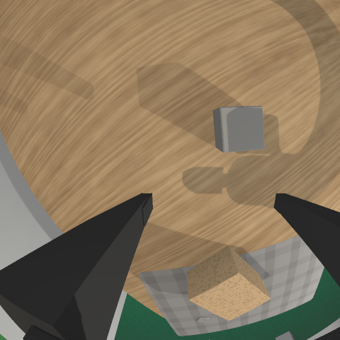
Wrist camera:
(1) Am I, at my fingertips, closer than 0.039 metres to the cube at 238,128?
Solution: nope
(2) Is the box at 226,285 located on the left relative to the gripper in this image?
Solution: nope
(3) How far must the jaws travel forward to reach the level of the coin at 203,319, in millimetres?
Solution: 93 millimetres
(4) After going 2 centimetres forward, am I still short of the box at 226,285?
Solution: yep
